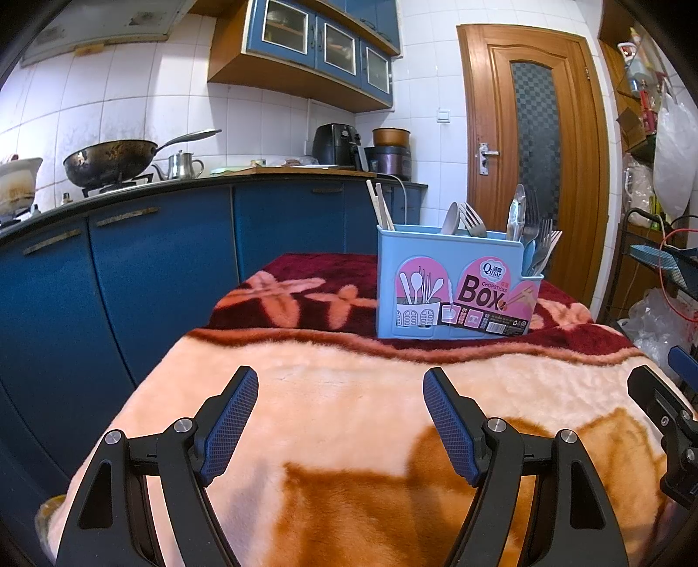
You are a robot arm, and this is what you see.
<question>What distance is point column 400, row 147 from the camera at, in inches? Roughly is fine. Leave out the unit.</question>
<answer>52</answer>
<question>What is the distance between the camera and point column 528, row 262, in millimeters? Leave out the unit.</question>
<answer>264</answer>
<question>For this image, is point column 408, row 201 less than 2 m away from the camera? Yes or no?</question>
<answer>Yes.</answer>
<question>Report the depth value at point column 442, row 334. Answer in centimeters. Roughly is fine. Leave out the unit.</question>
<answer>26</answer>
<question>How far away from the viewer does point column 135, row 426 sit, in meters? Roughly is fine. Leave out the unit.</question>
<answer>0.14</answer>
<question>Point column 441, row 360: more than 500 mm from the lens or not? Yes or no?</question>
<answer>No.</answer>
